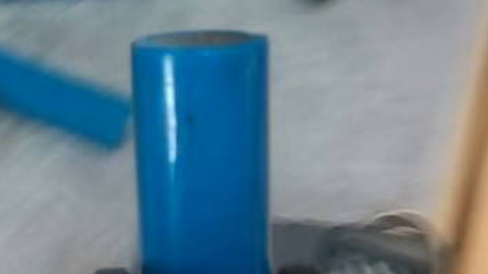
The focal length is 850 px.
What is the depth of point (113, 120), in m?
0.281
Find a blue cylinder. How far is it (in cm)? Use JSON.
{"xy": [200, 83], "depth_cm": 8.9}
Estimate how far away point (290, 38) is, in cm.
30.8
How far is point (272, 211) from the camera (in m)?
0.290
